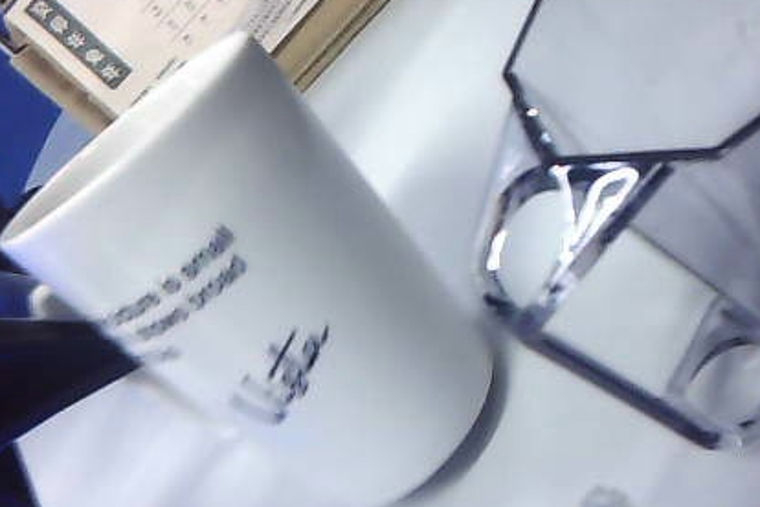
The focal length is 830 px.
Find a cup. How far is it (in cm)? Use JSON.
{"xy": [215, 230], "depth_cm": 18.9}
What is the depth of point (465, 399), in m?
0.243
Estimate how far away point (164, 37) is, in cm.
45.2
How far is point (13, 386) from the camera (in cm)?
25.0
